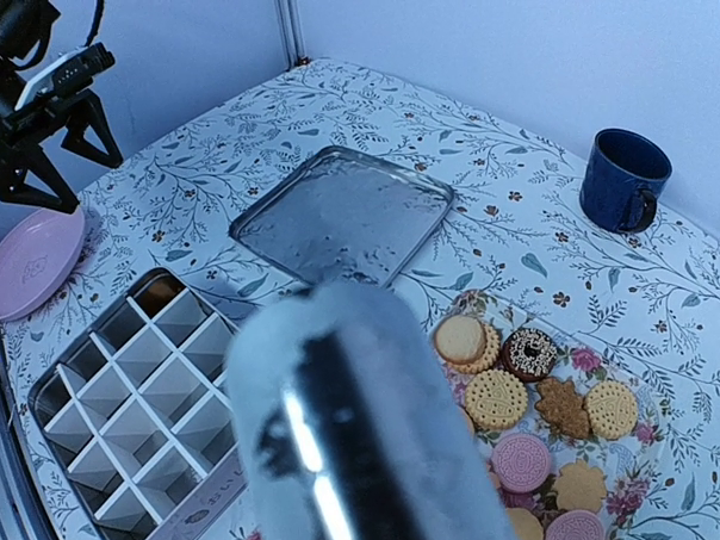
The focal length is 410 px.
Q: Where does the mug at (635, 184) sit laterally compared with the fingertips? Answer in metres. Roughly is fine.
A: 0.25 m to the right
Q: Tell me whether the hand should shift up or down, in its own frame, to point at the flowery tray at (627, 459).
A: Down
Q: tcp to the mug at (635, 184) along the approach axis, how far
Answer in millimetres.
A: 270 mm
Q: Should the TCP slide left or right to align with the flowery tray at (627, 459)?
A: Right
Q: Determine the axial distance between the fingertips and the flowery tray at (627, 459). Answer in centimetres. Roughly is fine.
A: 10 cm
